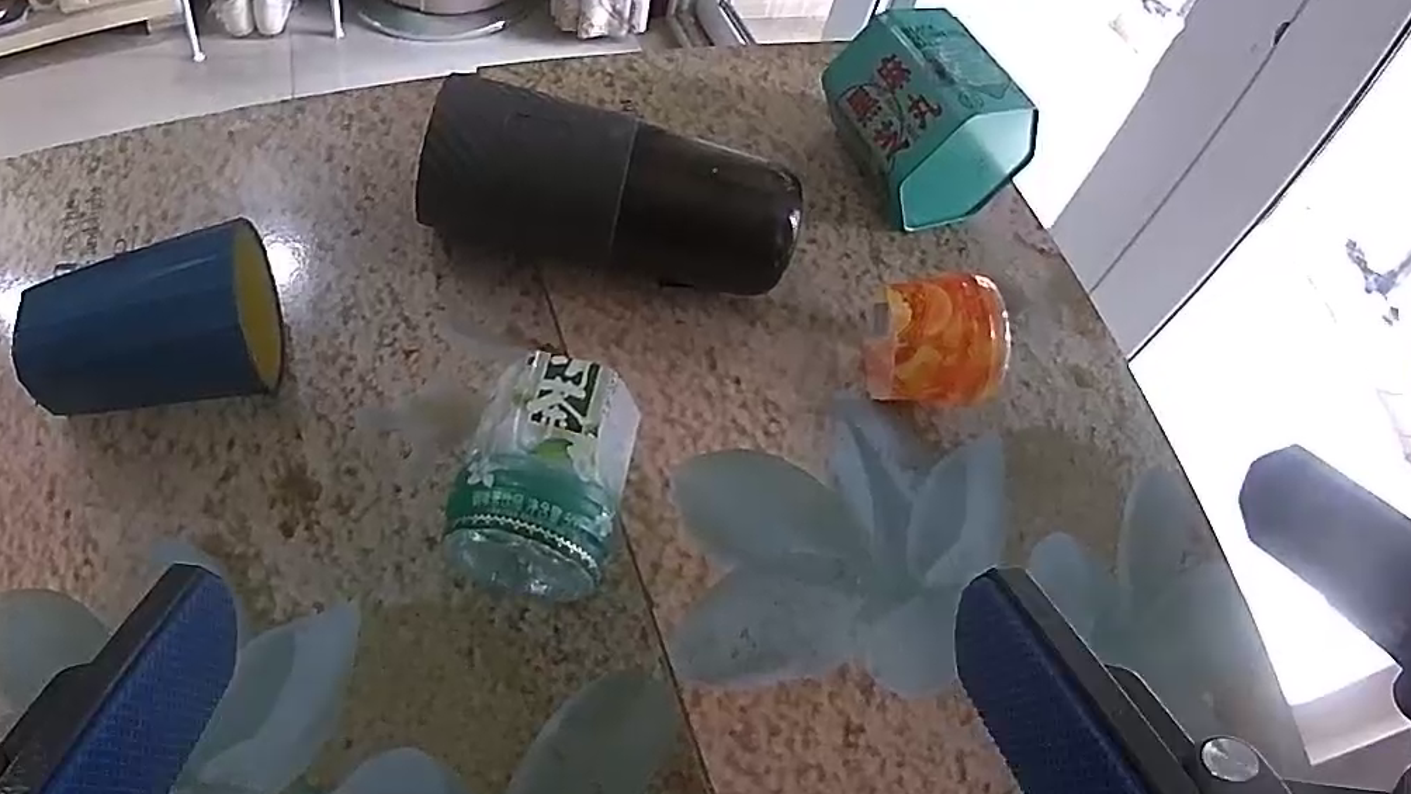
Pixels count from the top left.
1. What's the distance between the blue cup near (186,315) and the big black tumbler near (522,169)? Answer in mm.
It comes to 157 mm.
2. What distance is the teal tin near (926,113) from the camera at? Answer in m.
About 0.419 m.
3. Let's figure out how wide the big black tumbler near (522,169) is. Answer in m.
Somewhere near 0.070 m.
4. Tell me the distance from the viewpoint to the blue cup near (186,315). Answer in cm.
The depth is 31.2 cm.
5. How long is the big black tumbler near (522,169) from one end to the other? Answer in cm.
Best guess, 17.4 cm.
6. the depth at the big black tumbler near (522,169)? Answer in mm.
About 375 mm from the camera.
